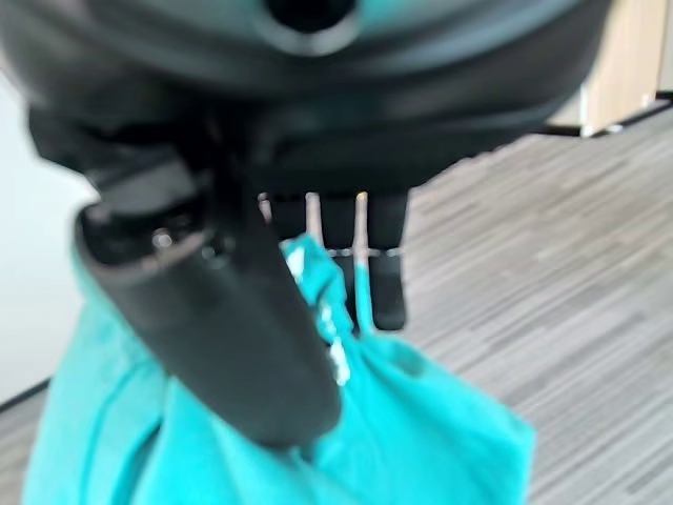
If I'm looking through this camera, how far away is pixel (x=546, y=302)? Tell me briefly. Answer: Pixel (x=546, y=302) sits about 946 millimetres away.
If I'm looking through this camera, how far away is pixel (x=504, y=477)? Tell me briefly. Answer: Pixel (x=504, y=477) sits about 148 millimetres away.
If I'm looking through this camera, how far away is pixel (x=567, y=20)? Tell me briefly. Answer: Pixel (x=567, y=20) sits about 54 millimetres away.
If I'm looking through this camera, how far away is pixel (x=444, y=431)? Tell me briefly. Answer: Pixel (x=444, y=431) sits about 132 millimetres away.
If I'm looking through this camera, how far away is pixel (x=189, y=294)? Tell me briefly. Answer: Pixel (x=189, y=294) sits about 57 millimetres away.
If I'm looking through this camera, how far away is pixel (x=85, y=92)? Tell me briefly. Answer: Pixel (x=85, y=92) sits about 52 millimetres away.
